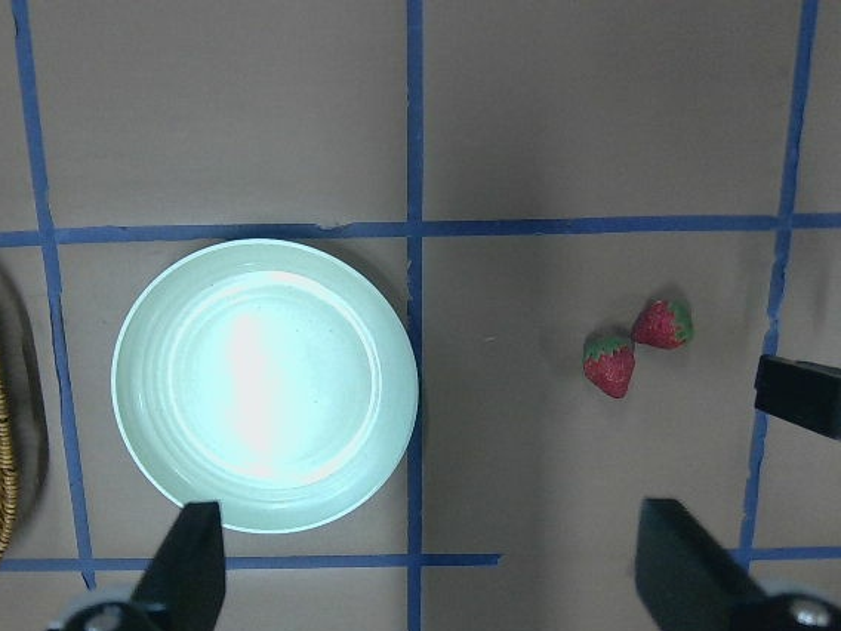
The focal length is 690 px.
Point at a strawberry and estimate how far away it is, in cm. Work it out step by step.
Pixel: (609, 354)
Opposite edges: (609, 336), (609, 394)
Size in pixels = 394 - 336 = 58 px
Real size ~ 3.7 cm
Depth = focal length * real size / size in pixels = 690 * 3.7 / 58 = 44.0 cm
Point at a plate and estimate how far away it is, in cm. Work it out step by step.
Pixel: (264, 371)
Opposite edges: (124, 321), (405, 449)
Size in pixels = sqrt((405 - 124)**2 + (449 - 321)**2) = 309 px
Real size ~ 19.9 cm
Depth = focal length * real size / size in pixels = 690 * 19.9 / 309 = 44.4 cm
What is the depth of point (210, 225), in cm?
44.8
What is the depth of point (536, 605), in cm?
51.4
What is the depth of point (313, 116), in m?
0.432
